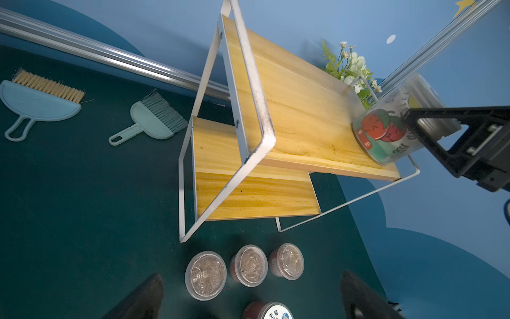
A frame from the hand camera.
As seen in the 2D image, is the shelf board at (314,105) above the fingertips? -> yes
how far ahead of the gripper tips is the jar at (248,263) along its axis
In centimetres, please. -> 19.9
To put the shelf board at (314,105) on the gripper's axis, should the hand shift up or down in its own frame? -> up
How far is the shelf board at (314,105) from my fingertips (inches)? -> 8.3
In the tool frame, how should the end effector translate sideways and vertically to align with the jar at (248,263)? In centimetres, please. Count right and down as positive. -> -0.6, 25.1
